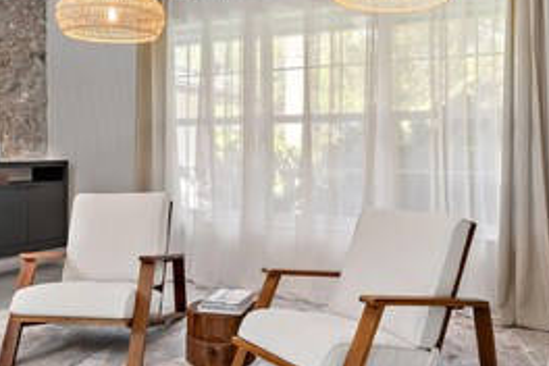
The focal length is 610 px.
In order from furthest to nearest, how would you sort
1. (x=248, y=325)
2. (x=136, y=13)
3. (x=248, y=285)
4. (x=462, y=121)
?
(x=248, y=285)
(x=462, y=121)
(x=136, y=13)
(x=248, y=325)

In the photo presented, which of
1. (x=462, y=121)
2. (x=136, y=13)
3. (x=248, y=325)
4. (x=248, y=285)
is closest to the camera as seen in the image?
(x=248, y=325)

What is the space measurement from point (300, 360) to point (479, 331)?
0.87m

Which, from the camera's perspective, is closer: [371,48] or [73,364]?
[73,364]

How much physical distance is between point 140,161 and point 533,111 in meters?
3.01

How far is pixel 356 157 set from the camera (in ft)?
14.2

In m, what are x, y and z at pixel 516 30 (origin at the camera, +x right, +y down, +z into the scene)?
(1.47, -0.94, 3.70)

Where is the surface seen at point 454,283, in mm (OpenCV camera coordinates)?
(763, 423, 2655)

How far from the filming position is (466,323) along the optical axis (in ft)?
12.9

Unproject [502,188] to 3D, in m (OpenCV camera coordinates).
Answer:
(1.39, 0.02, 3.78)

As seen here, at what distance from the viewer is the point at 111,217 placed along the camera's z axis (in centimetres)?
366

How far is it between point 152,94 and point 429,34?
227 centimetres

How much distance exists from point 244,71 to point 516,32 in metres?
1.94

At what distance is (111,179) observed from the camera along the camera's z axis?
17.8 feet

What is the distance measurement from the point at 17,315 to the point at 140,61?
261cm

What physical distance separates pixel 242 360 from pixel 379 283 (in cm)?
70

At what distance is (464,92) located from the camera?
3.91 m

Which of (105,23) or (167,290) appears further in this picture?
(167,290)

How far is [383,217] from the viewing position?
9.93 ft

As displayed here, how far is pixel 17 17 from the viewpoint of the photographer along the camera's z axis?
5443 mm

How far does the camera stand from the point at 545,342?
3.52 m

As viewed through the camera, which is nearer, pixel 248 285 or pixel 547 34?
pixel 547 34

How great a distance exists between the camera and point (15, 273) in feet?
17.5
